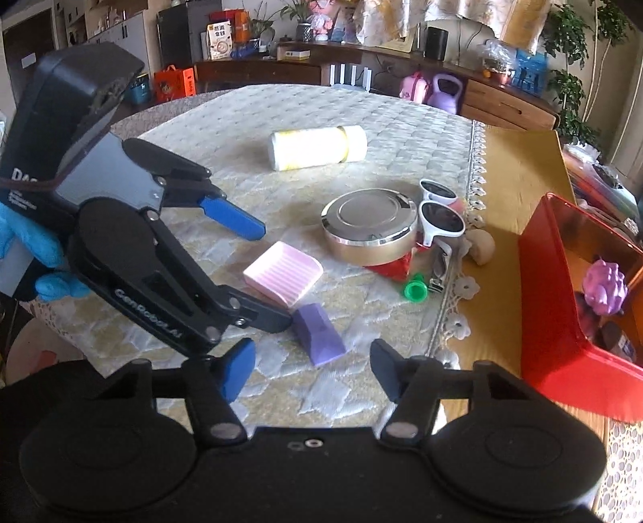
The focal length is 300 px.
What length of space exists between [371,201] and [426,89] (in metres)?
1.54

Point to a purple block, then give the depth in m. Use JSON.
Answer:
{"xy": [320, 334], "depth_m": 0.174}

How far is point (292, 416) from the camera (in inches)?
6.04

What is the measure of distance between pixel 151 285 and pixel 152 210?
0.165 feet

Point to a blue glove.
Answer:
(39, 243)

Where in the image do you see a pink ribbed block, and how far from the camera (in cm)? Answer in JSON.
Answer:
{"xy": [283, 274], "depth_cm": 21.1}

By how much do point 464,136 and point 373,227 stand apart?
0.38 m

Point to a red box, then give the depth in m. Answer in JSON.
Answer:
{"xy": [563, 322], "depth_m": 0.137}

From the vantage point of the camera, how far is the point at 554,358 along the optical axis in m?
0.14

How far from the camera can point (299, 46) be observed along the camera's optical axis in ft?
4.88

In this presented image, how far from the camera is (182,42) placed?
172.1 centimetres

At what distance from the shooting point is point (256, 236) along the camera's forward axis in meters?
0.23

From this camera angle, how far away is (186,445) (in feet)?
0.16

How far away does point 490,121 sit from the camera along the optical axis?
1191 mm

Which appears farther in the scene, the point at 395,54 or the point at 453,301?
the point at 395,54

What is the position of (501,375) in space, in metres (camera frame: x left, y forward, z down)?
(-0.057, 0.075, 0.031)

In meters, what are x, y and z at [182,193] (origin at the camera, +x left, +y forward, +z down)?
(0.088, 0.181, -0.054)

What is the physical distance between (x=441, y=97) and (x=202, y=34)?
184.7 cm

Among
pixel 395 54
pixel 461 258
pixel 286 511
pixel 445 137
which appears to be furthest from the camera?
pixel 395 54

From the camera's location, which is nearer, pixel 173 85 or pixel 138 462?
pixel 138 462

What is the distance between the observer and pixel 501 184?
33.8 cm
